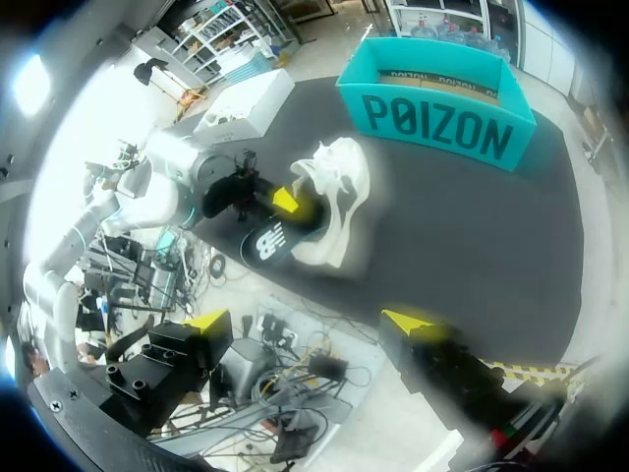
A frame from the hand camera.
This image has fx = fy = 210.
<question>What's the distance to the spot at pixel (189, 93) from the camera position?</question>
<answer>That's 341.3 centimetres.</answer>
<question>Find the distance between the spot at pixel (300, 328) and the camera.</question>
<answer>It's about 105.6 centimetres away.</answer>
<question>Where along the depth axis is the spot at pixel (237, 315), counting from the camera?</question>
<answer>139.5 centimetres from the camera.</answer>
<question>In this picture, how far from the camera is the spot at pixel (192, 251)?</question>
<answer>Approximately 183.8 centimetres.</answer>
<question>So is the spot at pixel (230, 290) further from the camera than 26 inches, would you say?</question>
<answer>Yes</answer>
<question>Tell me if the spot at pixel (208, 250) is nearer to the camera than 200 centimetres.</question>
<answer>Yes</answer>
